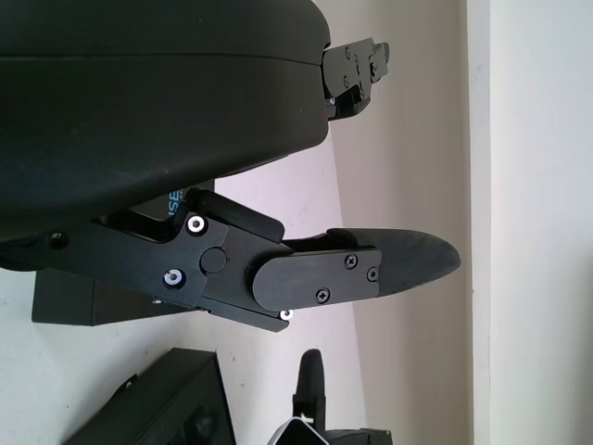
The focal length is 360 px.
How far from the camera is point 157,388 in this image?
21.0 centimetres

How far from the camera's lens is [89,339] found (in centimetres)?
19.5

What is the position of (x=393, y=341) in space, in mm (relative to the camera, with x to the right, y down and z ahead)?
(182, 229, 673)

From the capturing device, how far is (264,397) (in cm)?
37.0

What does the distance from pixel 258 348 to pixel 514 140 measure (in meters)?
0.436

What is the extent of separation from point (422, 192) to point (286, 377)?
347 millimetres

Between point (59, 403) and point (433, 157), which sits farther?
point (433, 157)

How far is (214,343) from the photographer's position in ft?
0.982

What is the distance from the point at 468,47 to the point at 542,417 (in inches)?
23.56

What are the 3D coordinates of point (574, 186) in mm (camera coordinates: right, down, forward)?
(378, -43, 489)

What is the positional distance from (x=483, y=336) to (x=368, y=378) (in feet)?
0.795

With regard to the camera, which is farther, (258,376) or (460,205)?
(460,205)

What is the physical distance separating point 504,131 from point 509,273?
0.701ft

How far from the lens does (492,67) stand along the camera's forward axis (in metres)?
0.483

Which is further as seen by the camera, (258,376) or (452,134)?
(452,134)

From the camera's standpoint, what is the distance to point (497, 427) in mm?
633

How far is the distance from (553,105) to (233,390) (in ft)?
1.697

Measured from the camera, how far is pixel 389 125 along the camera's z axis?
568 millimetres

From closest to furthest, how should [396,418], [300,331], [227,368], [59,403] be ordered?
[59,403]
[227,368]
[300,331]
[396,418]

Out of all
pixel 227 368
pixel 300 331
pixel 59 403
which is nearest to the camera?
pixel 59 403

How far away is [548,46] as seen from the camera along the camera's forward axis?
0.456 metres

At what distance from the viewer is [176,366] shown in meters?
0.231

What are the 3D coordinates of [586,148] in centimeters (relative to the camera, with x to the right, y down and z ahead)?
(38.1, -9.1, 47.1)
